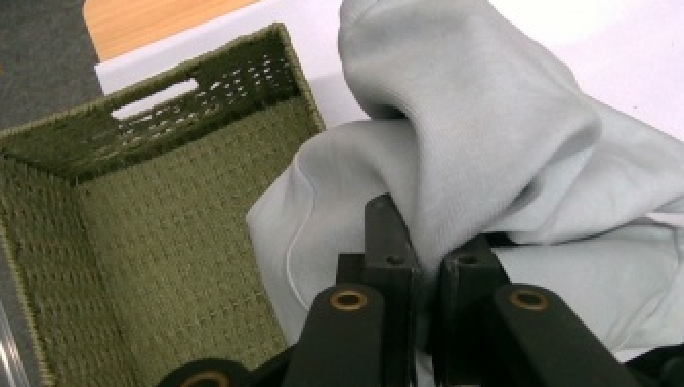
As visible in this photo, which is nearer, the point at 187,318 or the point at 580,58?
the point at 187,318

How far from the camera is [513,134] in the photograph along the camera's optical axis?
3.60 inches

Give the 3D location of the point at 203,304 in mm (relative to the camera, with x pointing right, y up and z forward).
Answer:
(-132, -106, 428)

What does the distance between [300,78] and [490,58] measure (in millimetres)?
256

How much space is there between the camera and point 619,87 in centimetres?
46.1

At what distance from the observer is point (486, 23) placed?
0.11 metres

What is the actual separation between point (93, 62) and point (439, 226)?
1315 millimetres

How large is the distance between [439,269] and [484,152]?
26mm

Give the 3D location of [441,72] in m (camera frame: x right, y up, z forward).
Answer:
(0.023, 0.028, 0.103)

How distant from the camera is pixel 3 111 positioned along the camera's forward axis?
116.9 cm

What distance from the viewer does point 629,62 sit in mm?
465

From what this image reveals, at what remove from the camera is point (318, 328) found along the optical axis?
6.6 centimetres

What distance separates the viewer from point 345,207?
13.4 cm

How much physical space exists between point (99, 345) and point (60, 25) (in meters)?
1.12

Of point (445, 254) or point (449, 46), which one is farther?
point (449, 46)

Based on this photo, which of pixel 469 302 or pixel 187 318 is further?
pixel 187 318

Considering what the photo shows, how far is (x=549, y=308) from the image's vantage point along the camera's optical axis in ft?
0.22
